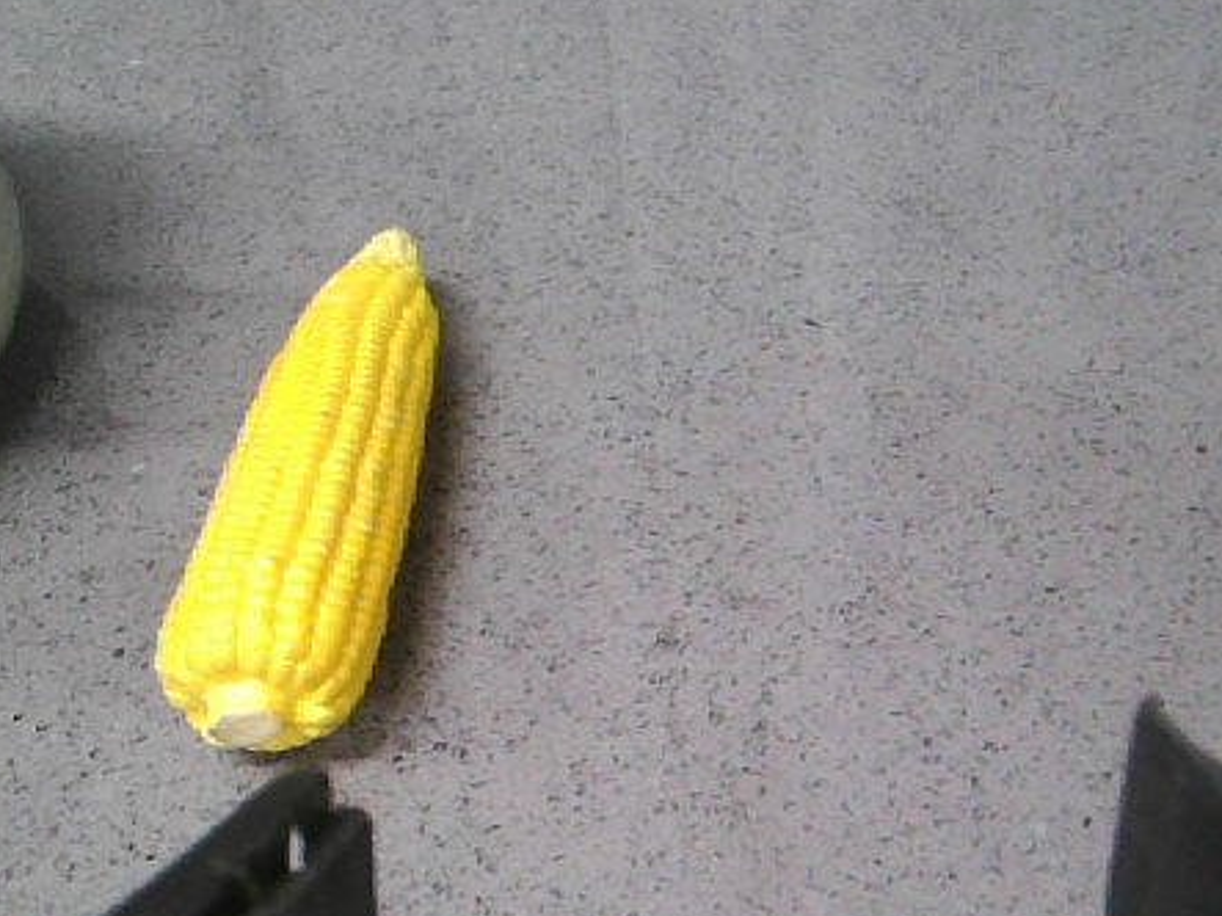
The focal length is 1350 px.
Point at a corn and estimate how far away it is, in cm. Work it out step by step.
Position in the image: (271, 627)
Edge pixels: (231, 458), (406, 524)
Apparent size = √((406 - 231)² + (524 - 458)²) = 187 px
Real size ≈ 4.7 cm
Distance = focal length · real size / apparent size = 1350 · 4.7 / 187 = 33.9 cm
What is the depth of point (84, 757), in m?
0.342
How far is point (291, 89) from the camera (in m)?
0.549
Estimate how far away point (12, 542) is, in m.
0.390
